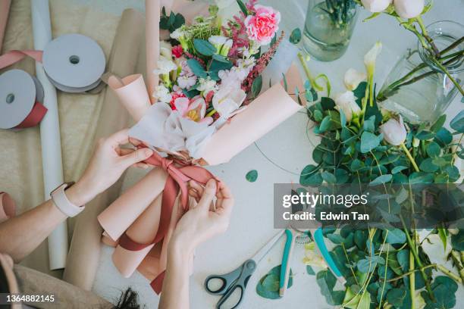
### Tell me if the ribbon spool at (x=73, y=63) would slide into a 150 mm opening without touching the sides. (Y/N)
Y

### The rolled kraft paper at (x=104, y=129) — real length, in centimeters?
55.4 cm

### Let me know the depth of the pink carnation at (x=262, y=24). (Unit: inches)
38.0 in

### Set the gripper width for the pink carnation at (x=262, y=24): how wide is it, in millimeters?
58 mm

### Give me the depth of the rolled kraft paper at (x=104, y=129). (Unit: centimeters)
123.1 cm

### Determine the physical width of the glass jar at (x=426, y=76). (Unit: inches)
4.8 in

